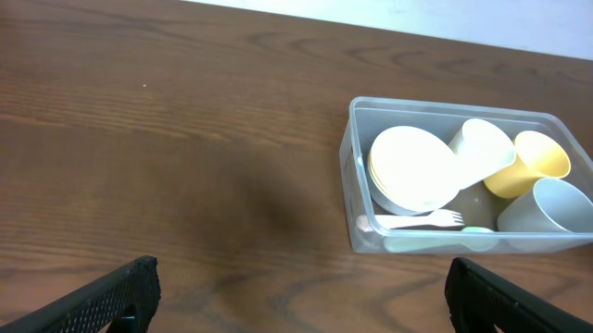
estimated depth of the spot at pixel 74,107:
17 inches
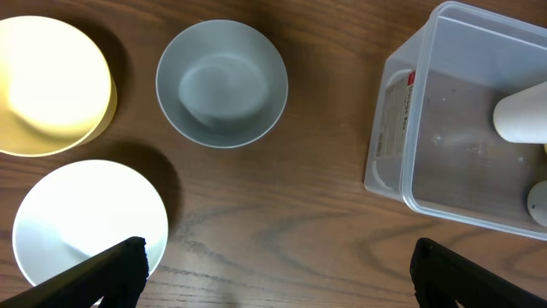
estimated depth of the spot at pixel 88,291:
3 inches
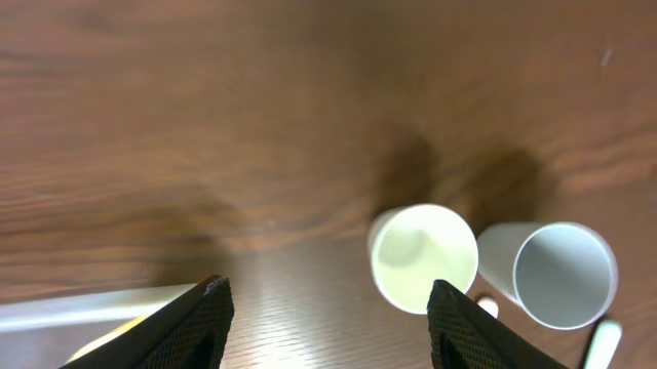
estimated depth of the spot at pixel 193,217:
12 inches
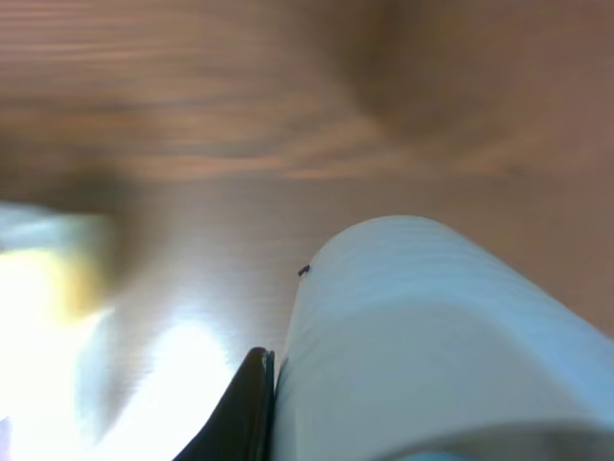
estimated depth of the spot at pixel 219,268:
10 inches
